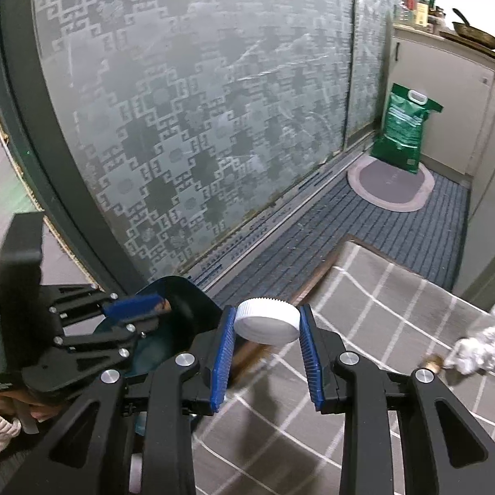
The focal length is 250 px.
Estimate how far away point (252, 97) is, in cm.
48.9
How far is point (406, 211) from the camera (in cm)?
91.7
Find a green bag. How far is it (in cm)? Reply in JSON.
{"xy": [399, 144], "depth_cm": 105.2}
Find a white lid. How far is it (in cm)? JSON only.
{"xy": [268, 321], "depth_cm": 10.5}
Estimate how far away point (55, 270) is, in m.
0.285
